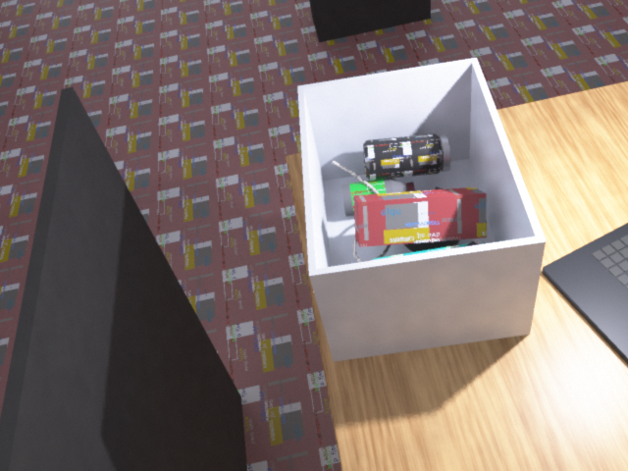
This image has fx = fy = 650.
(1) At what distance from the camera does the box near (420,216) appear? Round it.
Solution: 0.98m.
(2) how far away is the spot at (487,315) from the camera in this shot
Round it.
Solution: 0.92m.
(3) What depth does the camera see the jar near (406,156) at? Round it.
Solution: 1.10m.
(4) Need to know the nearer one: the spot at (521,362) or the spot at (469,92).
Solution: The spot at (521,362).
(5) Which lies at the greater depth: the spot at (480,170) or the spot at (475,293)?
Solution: The spot at (480,170).
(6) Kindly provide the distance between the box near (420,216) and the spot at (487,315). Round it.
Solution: 0.18m.
